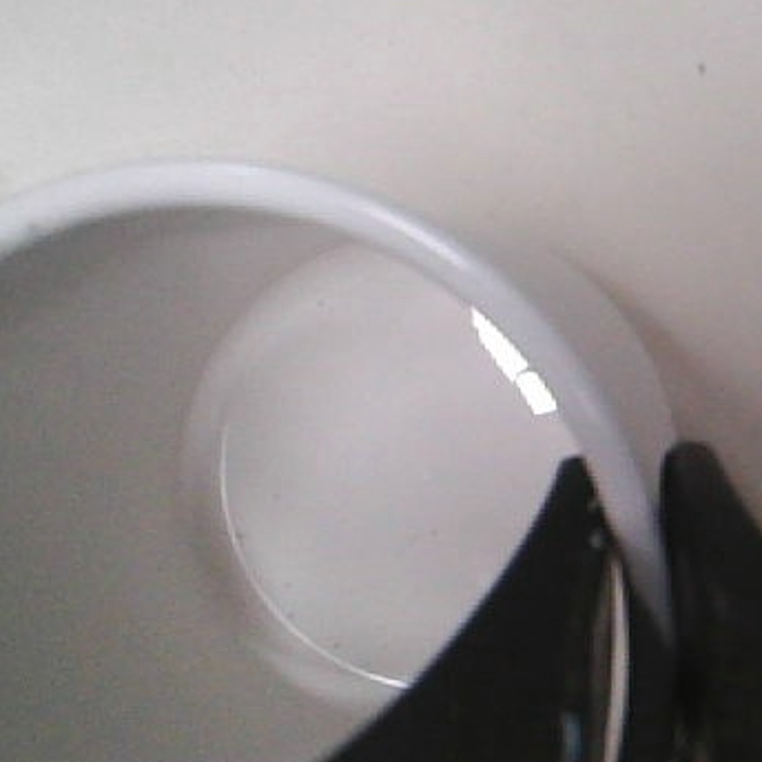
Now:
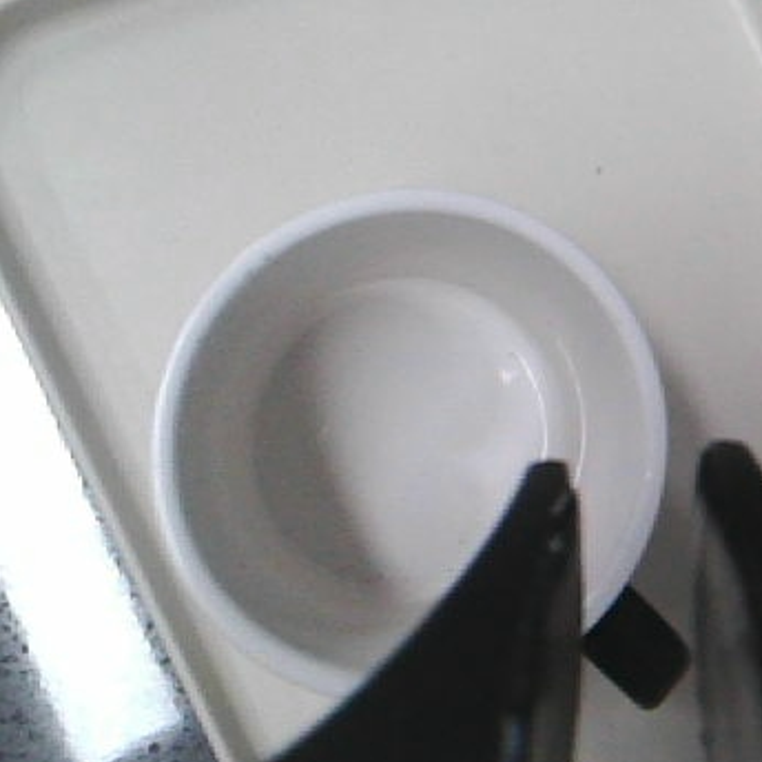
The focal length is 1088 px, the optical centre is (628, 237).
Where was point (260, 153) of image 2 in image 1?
[239, 61]
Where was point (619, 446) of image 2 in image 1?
hidden
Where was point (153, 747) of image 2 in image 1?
out of view
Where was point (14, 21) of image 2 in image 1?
out of view
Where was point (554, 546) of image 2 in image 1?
on the gripper
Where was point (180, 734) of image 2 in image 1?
out of view
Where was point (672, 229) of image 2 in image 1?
out of view
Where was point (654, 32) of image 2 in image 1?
out of view
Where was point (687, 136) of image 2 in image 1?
out of view
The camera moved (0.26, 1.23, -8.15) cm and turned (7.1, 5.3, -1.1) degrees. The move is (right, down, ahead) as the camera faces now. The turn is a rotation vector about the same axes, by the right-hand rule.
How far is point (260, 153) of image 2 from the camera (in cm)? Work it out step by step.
Match in image 1: (239, 61)
Lens distortion: small
Corrected for the turn = (239, 61) rotated by (-7.1, -5.3, 1.1) degrees = (129, 185)
Disparity in x = 129 − 260 = -131 px
Pixels from centre = 129 − 628 = -499 px
Depth = (focal length × move right − pixels from centre × move ahead) ÷ disparity = (1088 × 0.26 − (-499) × (-8.15)) ÷ (-131) = (282.88 − 4066.85) ÷ (-131) = -3783.97 ÷ (-131) = 28.9 cm
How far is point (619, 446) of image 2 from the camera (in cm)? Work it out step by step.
Match in image 1: hidden, so can't triangulate
Depth ≈ 22.0 cm
